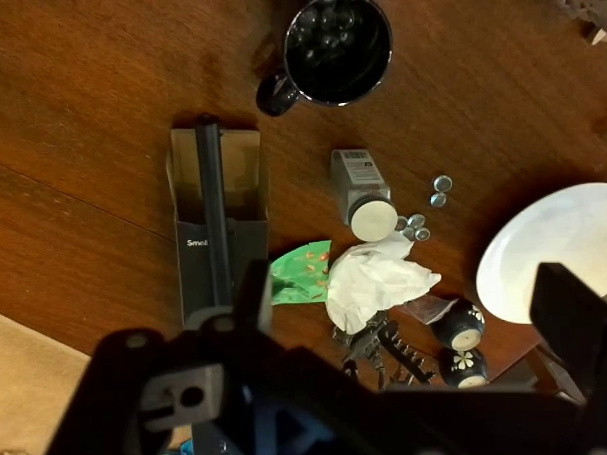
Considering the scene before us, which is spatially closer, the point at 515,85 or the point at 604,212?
the point at 515,85

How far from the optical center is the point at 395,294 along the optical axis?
0.585 metres

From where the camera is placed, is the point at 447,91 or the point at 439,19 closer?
the point at 439,19

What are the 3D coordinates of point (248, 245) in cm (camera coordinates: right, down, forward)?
(-5.4, 1.8, 47.6)

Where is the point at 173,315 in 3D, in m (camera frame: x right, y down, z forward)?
(-0.160, 0.108, 0.603)

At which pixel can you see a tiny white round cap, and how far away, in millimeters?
(372, 220), 430 millimeters

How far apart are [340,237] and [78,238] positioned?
288mm

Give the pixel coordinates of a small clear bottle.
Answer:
(359, 170)

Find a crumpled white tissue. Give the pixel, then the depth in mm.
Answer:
(374, 281), 583 mm

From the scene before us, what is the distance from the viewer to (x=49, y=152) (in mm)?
465

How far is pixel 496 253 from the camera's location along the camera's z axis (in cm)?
58.8

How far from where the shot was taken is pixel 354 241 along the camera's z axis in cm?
57.7

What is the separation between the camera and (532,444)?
0.082 meters

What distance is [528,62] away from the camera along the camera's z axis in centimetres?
48.1

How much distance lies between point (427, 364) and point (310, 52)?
49.6 centimetres

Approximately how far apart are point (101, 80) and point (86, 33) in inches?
1.58

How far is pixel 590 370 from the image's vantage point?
0.419ft

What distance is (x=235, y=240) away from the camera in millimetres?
469

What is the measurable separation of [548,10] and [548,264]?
40.2 cm

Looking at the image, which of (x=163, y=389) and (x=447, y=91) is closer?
(x=163, y=389)
